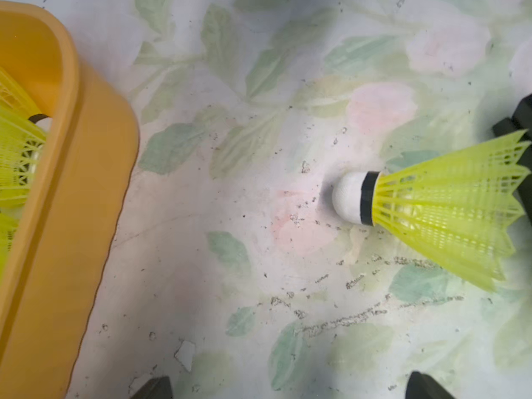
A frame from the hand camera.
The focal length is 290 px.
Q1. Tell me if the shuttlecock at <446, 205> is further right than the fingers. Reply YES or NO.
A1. YES

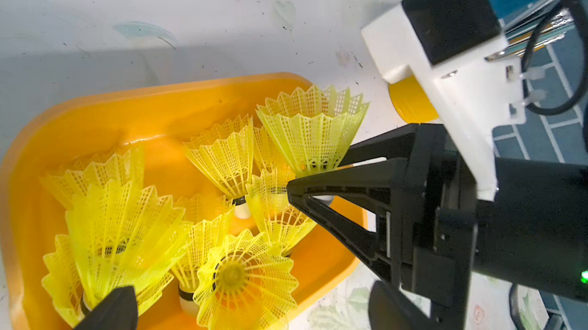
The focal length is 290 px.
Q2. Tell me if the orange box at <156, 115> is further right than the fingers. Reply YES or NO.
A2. NO

